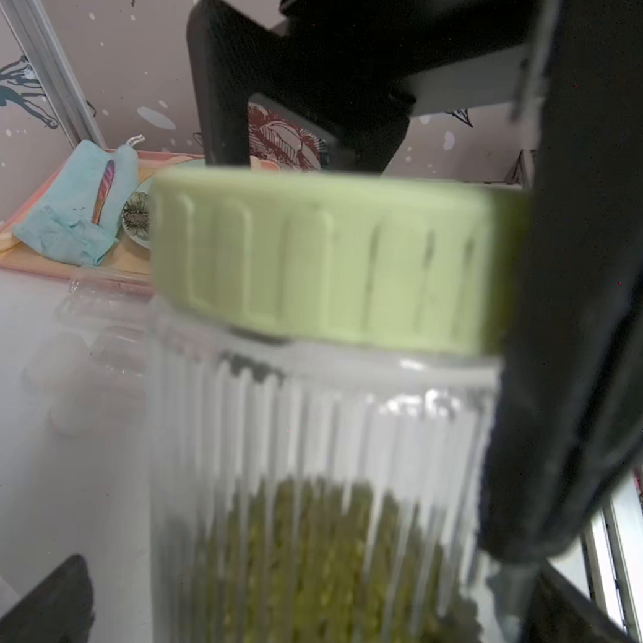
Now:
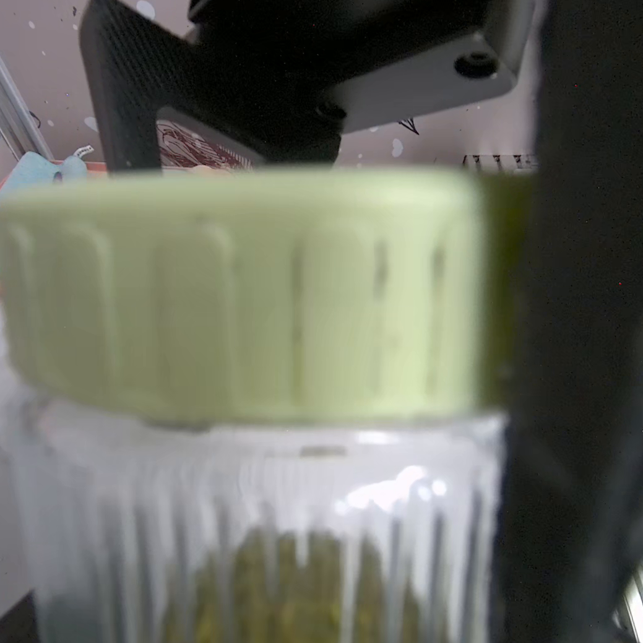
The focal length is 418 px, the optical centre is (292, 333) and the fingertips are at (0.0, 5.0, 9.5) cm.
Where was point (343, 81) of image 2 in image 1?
[415, 73]
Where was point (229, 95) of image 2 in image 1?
[311, 82]
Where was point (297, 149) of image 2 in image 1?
[368, 131]
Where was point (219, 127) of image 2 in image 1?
[299, 112]
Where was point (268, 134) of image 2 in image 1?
[342, 117]
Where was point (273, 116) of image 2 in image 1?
[349, 101]
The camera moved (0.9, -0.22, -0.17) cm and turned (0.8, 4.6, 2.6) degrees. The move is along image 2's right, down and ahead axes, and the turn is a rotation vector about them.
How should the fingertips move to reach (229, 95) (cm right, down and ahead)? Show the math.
In image 1: (311, 82)
Lens distortion: small
Without the rotation = (311, 82) rotated by (-0.8, -4.6, -2.6) degrees = (266, 90)
Disparity in x = 266 - 229 = 37 px
Pixels from centre = 266 - 292 = -26 px
Depth = (focal length · move right - pixels from centre · move ahead) / disparity = (418 · 0.9 - (-26) · (-0.17)) / 37 = (376.2 - 4.42) / 37 = 371.78 / 37 = 10.0 cm
Right of the camera ≈ -1.5 cm
Down from the camera ≈ -5.3 cm
Offset = (right, down, depth) - fingertips = (-1.5, -5.3, 10.0) - (0.0, 5.0, 9.5) = (-1.5, -10.3, 0.5) cm
Is that point where the fingertips would close? no
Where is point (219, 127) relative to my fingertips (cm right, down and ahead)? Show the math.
In image 1: (299, 112)
Lens distortion: small
Without the rotation = (299, 112) rotated by (-0.8, -4.6, -2.6) degrees = (256, 119)
Disparity in x = 256 - 219 = 37 px
Pixels from centre = 256 - 292 = -36 px
Depth = (focal length · move right - pixels from centre · move ahead) / disparity = (418 · 0.9 - (-36) · (-0.17)) / 37 = (376.2 - 6.12) / 37 = 370.08 / 37 = 10.0 cm
Right of the camera ≈ -1.7 cm
Down from the camera ≈ -4.6 cm
Offset = (right, down, depth) - fingertips = (-1.7, -4.6, 10.0) - (0.0, 5.0, 9.5) = (-1.7, -9.6, 0.5) cm
Is that point where the fingertips would close? no
